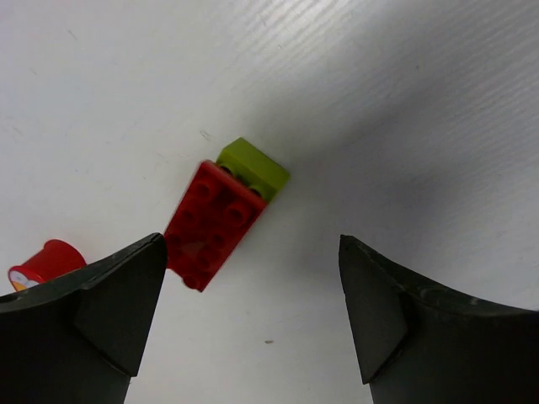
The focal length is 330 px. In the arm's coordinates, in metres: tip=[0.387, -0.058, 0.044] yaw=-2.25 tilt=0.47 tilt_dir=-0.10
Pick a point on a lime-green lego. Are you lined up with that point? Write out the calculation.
Lime-green lego: at (240, 157)
Where the gripper would land: (270, 207)
Gap right in the image: about -0.008 m
Gap up in the image: about 0.034 m
Image right, in the arm's axes = (cos(yaw), sin(yaw)) = (cos(-2.25), sin(-2.25)) = (-0.628, -0.778)
Image up, in the arm's axes = (-sin(yaw), cos(yaw)) = (0.778, -0.628)
Move = gap right * image right + gap up * image up = -0.008 * (-0.628, -0.778) + 0.034 * (0.778, -0.628) = (0.031, -0.015) m
Goal = tip + move = (0.387, -0.058) + (0.031, -0.015) = (0.418, -0.073) m
Length of the move = sqrt(0.031^2 + (-0.015)^2) = 0.034 m
Lined up (within 0.02 m)? 0.034 >= 0.02, so no
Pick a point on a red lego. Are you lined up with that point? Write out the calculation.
Red lego: at (217, 209)
Where the gripper would land: (270, 207)
Gap right in the image: about -0.015 m
Gap up in the image: about 0.015 m
Image right, in the arm's axes = (cos(yaw), sin(yaw)) = (cos(-2.25), sin(-2.25)) = (-0.628, -0.778)
Image up, in the arm's axes = (-sin(yaw), cos(yaw)) = (0.778, -0.628)
Move = gap right * image right + gap up * image up = -0.015 * (-0.628, -0.778) + 0.015 * (0.778, -0.628) = (0.021, 0.002) m
Goal = tip + move = (0.387, -0.058) + (0.021, 0.002) = (0.408, -0.056) m
Length of the move = sqrt(0.021^2 + 0.002^2) = 0.021 m
Lined up (within 0.02 m)? 0.021 >= 0.02, so no
